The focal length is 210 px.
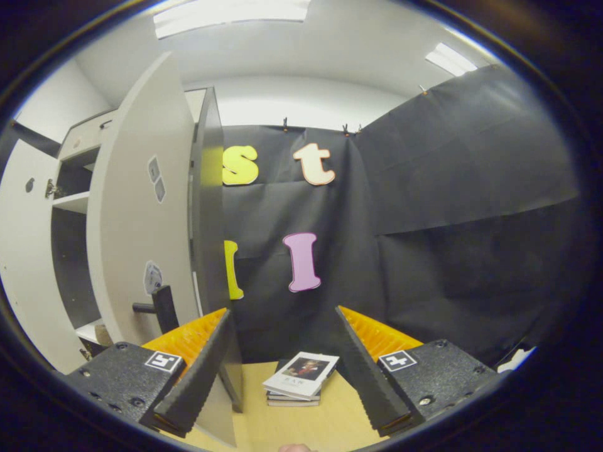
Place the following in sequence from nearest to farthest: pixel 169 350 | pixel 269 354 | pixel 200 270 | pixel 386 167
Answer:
pixel 169 350 < pixel 200 270 < pixel 269 354 < pixel 386 167

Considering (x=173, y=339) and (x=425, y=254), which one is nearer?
(x=173, y=339)

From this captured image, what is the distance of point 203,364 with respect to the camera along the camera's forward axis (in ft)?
0.220

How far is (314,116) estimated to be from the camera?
1.111m

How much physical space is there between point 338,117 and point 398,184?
0.666 m

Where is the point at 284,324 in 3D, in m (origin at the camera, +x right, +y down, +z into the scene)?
(-0.071, 0.532, 0.850)

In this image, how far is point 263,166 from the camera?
0.973m

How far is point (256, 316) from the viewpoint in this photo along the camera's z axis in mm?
812

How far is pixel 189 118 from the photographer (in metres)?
0.298

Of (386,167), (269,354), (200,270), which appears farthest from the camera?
(386,167)

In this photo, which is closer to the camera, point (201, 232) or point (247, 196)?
point (201, 232)

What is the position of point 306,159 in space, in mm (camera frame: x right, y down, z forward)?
(35, -402, 1018)

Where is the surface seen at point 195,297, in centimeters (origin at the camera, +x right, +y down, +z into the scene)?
(-18.5, 14.4, 30.0)

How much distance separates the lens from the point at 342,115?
114.8 centimetres

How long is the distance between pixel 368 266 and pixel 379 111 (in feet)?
4.116

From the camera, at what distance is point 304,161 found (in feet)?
3.319

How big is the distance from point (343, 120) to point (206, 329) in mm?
1399

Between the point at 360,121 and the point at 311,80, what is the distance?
534 mm

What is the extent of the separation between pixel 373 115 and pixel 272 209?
3.611 feet

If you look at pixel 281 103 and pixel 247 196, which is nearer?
pixel 247 196

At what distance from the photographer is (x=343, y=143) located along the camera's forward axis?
1.100m

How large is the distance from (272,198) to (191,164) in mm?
605

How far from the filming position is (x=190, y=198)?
12.73 inches
